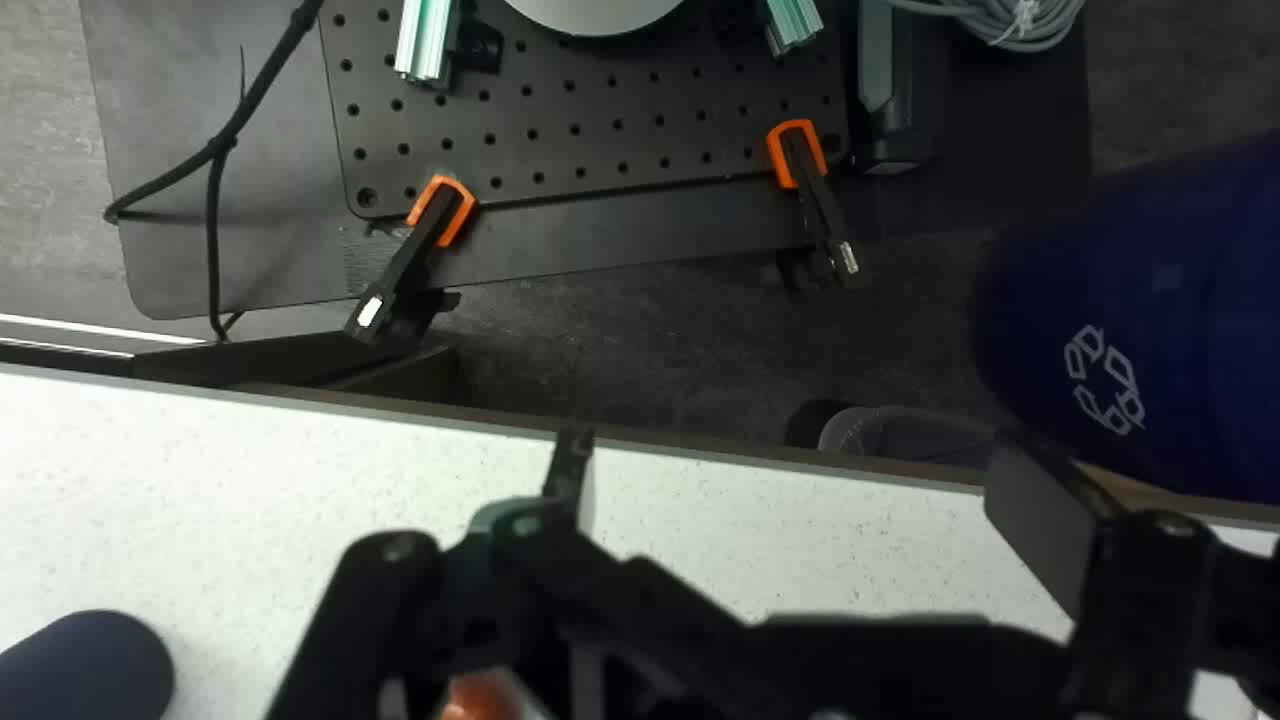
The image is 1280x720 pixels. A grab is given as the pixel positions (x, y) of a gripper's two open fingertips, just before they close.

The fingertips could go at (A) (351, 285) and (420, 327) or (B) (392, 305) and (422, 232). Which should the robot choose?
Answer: A

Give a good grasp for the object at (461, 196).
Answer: [[387, 242], [443, 278]]

